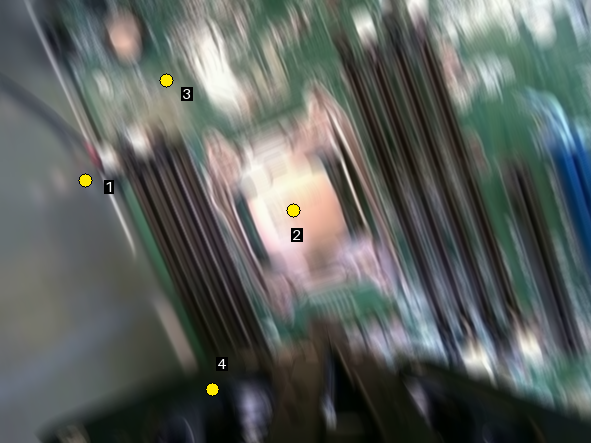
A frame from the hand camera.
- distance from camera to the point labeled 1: 187 mm.
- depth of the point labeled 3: 186 mm.
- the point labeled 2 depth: 176 mm.
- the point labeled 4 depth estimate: 91 mm.
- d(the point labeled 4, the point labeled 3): 157 mm.
